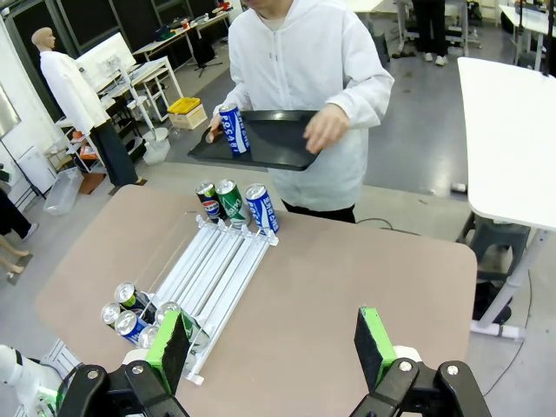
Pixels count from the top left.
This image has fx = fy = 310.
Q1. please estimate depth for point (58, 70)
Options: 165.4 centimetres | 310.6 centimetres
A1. 165.4 centimetres

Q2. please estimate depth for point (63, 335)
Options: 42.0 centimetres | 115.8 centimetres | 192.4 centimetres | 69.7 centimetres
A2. 69.7 centimetres

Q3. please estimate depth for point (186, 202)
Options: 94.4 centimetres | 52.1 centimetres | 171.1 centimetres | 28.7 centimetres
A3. 94.4 centimetres

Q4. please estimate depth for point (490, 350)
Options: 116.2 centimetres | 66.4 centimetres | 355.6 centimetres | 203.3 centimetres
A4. 116.2 centimetres

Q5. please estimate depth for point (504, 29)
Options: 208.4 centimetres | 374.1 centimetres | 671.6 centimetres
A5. 374.1 centimetres

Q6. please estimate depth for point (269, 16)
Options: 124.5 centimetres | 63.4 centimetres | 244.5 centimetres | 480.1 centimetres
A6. 63.4 centimetres

